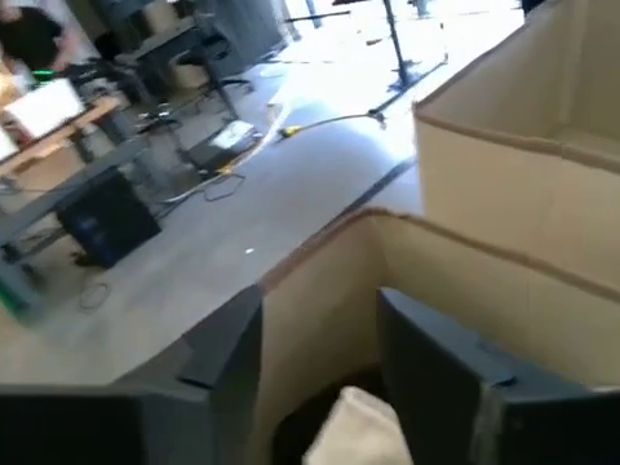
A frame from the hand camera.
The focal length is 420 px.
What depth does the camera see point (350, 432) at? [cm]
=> 28.6 centimeters.
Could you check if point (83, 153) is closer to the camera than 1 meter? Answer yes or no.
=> No.
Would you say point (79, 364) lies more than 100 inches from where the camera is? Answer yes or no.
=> No.
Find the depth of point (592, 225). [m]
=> 0.349 meters.
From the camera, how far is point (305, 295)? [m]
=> 0.379 meters.
